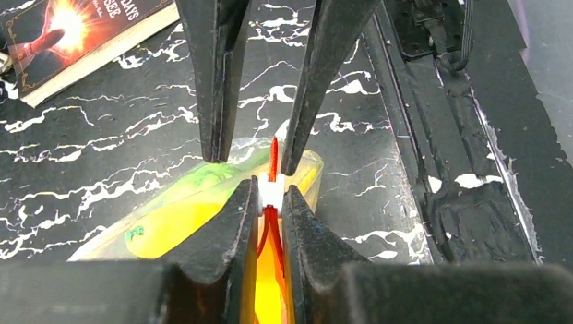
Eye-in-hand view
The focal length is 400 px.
In this photo, of the spot at column 7, row 197 and the spot at column 152, row 287, the more distant one is the spot at column 7, row 197.
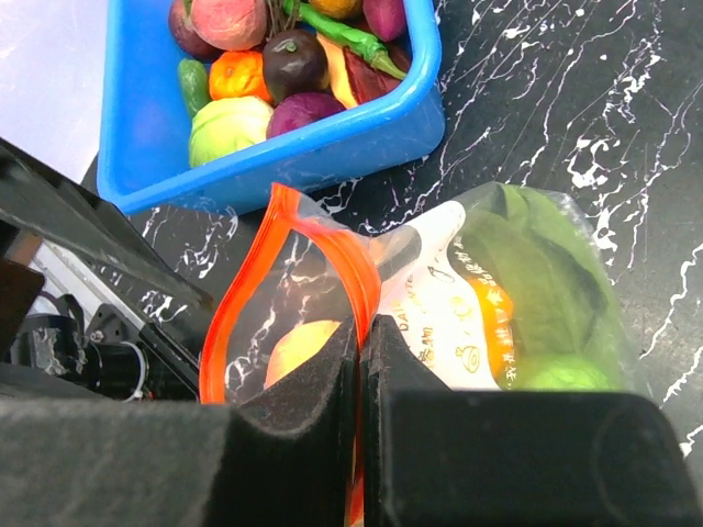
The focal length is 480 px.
In this photo, of the spot at column 316, row 373 and the spot at column 539, row 40, the more distant one is the spot at column 539, row 40.
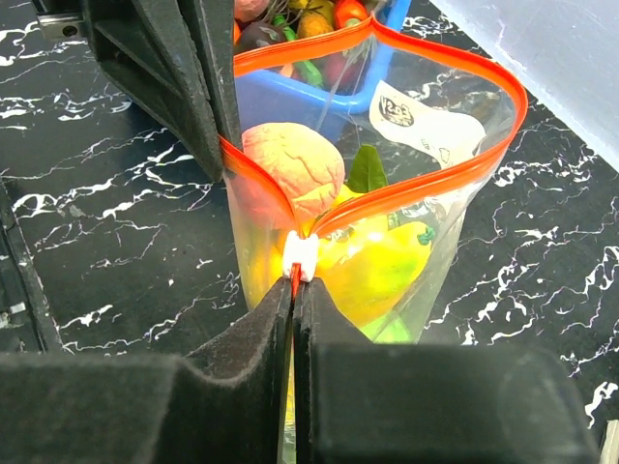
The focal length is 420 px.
In this photo, of the spot at column 193, row 207 and the spot at column 334, row 185, the more distant one is the spot at column 193, row 207.
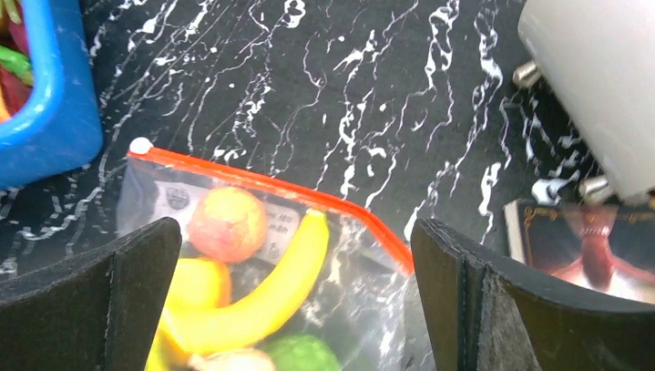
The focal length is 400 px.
In this photo, of the spot at column 245, row 231 and the spot at column 313, row 113, the more distant one is the spot at column 313, row 113.
